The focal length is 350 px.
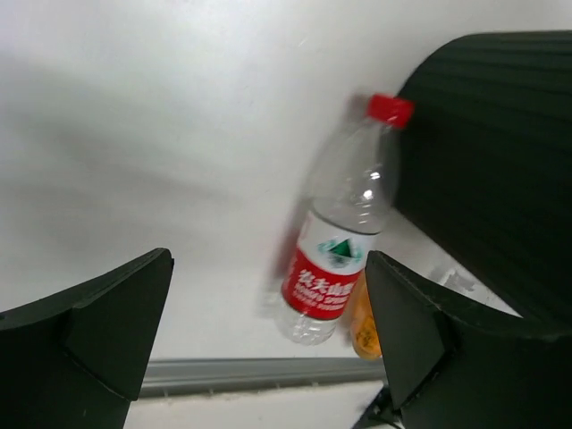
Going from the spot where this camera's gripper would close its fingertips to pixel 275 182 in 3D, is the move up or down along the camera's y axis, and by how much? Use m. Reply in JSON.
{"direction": "up", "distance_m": 0.046}

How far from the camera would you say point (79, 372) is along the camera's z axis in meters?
0.084

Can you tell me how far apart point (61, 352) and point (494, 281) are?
0.235 m

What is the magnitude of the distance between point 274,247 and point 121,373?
0.751 feet

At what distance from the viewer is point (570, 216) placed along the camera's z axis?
0.178 metres

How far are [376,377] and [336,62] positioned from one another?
0.468 meters

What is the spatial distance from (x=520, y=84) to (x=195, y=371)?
1.232ft

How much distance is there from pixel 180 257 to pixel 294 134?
0.453 feet

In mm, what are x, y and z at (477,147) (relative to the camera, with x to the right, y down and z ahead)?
(131, -46, 229)

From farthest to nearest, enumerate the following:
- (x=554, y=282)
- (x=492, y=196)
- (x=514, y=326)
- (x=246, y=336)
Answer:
(x=246, y=336) > (x=492, y=196) > (x=554, y=282) > (x=514, y=326)

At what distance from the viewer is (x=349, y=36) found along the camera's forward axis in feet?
0.846

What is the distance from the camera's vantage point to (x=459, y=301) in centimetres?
9.0

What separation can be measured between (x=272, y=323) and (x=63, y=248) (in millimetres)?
218

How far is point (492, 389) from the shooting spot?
0.062m

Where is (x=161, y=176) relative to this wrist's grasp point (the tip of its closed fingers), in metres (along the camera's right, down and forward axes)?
(-0.080, -0.047, 0.104)

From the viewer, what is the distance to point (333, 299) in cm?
29.9

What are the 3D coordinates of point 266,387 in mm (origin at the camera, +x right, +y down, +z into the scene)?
(-16, 213, 438)

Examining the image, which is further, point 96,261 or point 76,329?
point 96,261

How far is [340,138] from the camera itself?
11.78 inches

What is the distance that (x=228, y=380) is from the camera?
0.400 meters

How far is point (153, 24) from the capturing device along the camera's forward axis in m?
0.207

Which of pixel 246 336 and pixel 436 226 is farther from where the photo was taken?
pixel 246 336

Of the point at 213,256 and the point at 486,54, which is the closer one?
the point at 486,54

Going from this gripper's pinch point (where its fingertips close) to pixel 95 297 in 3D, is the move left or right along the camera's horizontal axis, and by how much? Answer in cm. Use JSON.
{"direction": "left", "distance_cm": 4.3}

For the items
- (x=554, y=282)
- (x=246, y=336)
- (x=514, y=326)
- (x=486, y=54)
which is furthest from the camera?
(x=246, y=336)

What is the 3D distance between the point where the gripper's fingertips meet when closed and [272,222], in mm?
164

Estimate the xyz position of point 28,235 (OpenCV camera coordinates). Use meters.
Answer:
(-0.171, 0.012, 0.236)
